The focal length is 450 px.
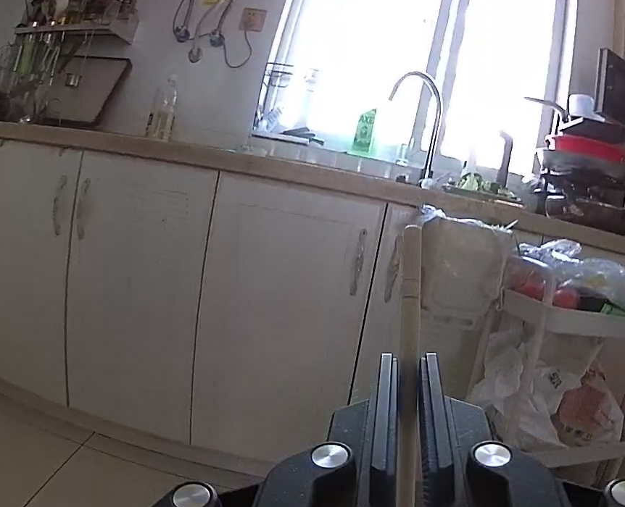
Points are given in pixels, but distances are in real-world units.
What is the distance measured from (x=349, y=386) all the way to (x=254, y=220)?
42.6cm

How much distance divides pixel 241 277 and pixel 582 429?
0.843 metres

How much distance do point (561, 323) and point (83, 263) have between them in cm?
104.4

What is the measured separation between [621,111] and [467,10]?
73.0 cm

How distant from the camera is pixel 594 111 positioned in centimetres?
117.2

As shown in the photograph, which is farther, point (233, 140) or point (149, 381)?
point (233, 140)

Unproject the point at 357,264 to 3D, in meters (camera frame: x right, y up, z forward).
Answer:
(0.095, -0.022, 0.954)

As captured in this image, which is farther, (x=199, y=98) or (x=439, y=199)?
(x=199, y=98)

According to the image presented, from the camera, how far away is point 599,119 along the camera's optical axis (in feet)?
3.864

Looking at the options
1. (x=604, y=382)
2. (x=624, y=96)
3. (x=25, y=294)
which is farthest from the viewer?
(x=624, y=96)

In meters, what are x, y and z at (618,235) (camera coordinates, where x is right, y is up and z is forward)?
(0.772, 0.049, 0.947)

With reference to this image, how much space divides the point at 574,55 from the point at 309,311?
1.394 metres

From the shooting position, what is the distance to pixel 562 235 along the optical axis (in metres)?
0.914

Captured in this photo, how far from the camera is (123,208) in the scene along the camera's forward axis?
3.206ft

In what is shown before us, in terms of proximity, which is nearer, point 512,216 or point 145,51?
point 512,216

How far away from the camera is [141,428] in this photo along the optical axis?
1.044m

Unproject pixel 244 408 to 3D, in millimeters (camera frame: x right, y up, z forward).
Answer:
(-171, -363, 1013)

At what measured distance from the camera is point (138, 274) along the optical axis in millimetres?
992

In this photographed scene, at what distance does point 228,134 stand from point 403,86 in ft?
2.099

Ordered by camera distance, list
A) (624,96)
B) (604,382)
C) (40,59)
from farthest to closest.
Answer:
(40,59) > (624,96) > (604,382)

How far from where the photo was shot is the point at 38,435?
38.38 inches

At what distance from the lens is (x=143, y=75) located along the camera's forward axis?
4.791ft

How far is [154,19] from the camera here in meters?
1.438
